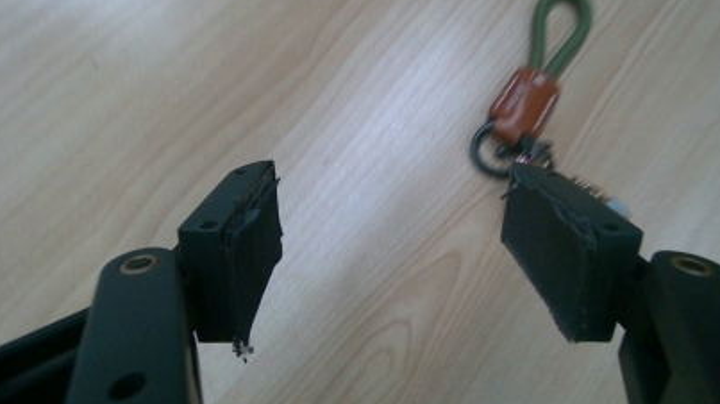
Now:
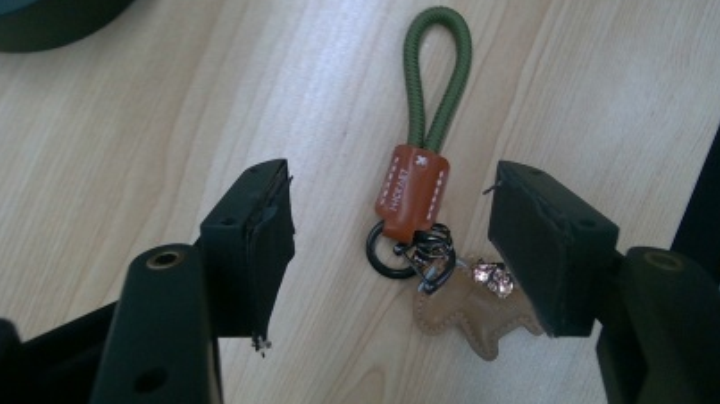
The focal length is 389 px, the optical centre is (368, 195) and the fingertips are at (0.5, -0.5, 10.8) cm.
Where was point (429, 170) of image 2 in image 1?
[543, 91]
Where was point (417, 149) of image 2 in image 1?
[536, 72]
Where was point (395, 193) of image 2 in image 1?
[511, 100]
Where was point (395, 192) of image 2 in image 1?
[511, 99]
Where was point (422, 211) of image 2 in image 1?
[533, 119]
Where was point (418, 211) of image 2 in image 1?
[530, 118]
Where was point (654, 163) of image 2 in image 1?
out of view
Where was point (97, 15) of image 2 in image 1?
out of view
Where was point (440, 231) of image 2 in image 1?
[541, 147]
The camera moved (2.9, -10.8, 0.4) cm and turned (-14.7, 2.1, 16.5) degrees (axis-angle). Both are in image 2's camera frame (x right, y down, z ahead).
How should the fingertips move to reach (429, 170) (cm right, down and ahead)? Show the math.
In image 1: (543, 91)
Lens distortion: small
Without the rotation = (543, 91) rotated by (14.7, -2.1, -16.5) degrees = (491, -74)
Parallax in y = -74 - 170 = -244 px
Pixels from centre = -74 - 195 = -269 px
Depth = (focal length * move down - pixels from centre * move ahead) / parallax = (389 * (-10.8) - (-269) * 0.4) / (-244) = (-4201.2 - (-107.6)) / (-244) = -4093.6 / (-244) = 16.8 cm
Right of the camera = (x - centre x) * depth / focal length = (429 - 368) * 16.8 / 389 = 2.6 cm
Down from the camera = (y - centre y) * depth / focal length = (170 - 195) * 16.8 / 389 = -1.1 cm
From the fingertips = (right, down, depth) - fingertips = (2.6, -1.1, 16.8) - (0.5, -0.5, 10.8) = (2.1, -0.6, 6.0) cm
Would the fingertips close on that exact spot? no
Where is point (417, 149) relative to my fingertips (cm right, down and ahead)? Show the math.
In image 1: (536, 72)
Lens distortion: small
Without the rotation = (536, 72) rotated by (14.7, -2.1, -16.5) degrees = (480, -95)
Parallax in y = -95 - 149 = -244 px
Pixels from centre = -95 - 195 = -290 px
Depth = (focal length * move down - pixels from centre * move ahead) / parallax = (389 * (-10.8) - (-290) * 0.4) / (-244) = (-4201.2 - (-116)) / (-244) = -4085.2 / (-244) = 16.7 cm
Right of the camera = (x - centre x) * depth / focal length = (417 - 368) * 16.7 / 389 = 2.1 cm
Down from the camera = (y - centre y) * depth / focal length = (149 - 195) * 16.7 / 389 = -2.0 cm
From the fingertips = (right, down, depth) - fingertips = (2.1, -2.0, 16.7) - (0.5, -0.5, 10.8) = (1.6, -1.5, 5.9) cm
Would the fingertips close on that exact spot? no
